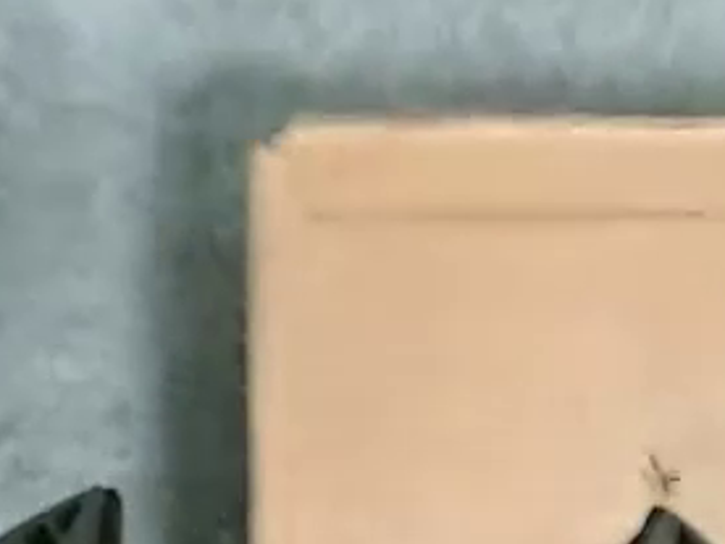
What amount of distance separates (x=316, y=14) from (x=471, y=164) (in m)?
0.060

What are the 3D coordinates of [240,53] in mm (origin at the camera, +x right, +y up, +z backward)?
(-26, 47, -256)

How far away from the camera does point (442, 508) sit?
0.793ft

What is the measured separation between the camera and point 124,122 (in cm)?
25.0

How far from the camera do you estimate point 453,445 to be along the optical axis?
0.801ft

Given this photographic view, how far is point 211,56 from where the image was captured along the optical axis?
0.836ft

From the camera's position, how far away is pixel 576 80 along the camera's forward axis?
0.262m

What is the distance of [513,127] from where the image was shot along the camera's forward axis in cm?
21.0

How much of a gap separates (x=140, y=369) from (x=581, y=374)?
0.090m

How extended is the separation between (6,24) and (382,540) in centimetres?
13.5

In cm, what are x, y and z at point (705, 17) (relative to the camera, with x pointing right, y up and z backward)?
(7.2, 5.4, -26.8)

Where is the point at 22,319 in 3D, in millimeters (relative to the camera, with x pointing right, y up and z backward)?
(-71, -10, -240)

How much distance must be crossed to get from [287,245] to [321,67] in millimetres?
41

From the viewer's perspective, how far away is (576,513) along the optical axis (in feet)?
0.802

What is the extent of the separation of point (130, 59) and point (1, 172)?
3.7cm

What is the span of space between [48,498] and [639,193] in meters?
0.133

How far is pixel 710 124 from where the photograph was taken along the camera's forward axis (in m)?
0.219

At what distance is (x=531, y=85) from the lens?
261 mm
